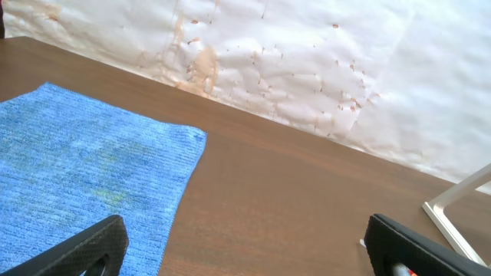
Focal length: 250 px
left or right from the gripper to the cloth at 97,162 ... left
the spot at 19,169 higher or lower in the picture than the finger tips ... higher
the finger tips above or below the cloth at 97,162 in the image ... below
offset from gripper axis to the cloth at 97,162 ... left 20 cm / down 10 cm
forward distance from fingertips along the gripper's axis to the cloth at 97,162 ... 19 cm
